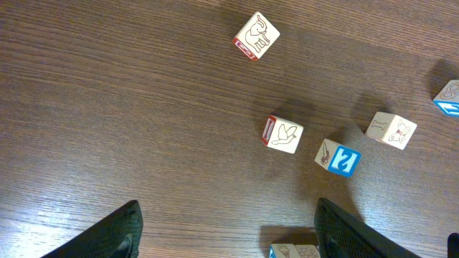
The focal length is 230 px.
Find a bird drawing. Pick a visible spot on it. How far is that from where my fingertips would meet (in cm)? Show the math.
Where the fingertips would meet: pixel (227, 212), depth ≈ 9.5 cm
Bird drawing: pixel (285, 135), depth ≈ 23.5 cm
Forward = object depth - fingertip depth = 23.5 - 9.5 = 14.0 cm
Right of the fingertips ≈ 5.7 cm
Down from the fingertips ≈ -2.8 cm
Straight-line distance = √(forward² + right² + down²) = √(14.0² + 5.7² + (-2.8)²) = 15.4 cm
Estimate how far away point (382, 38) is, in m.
0.257
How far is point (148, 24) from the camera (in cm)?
23.0
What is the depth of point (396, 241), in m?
0.314
